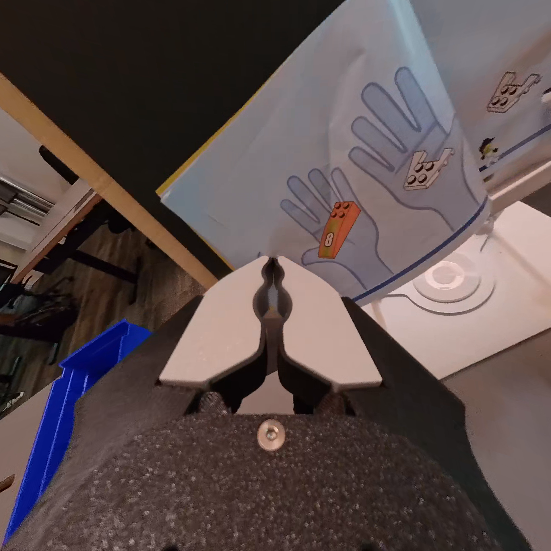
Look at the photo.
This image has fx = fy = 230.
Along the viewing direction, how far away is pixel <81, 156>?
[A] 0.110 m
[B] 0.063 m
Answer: [A] 0.110 m
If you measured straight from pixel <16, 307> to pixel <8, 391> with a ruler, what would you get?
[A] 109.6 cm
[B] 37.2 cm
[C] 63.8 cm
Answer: [A] 109.6 cm
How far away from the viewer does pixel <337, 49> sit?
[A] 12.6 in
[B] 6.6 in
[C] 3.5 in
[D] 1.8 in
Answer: [C] 3.5 in
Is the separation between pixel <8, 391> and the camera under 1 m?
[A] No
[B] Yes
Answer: [A] No
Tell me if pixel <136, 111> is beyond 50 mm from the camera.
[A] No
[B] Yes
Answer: [B] Yes
